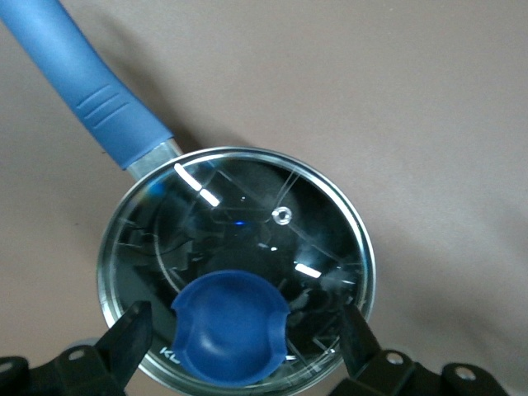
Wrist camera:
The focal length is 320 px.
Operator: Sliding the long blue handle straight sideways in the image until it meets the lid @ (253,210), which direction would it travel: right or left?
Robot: right
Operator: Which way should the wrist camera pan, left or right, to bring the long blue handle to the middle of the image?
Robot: left
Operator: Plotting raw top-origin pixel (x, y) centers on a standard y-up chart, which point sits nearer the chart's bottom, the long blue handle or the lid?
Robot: the long blue handle
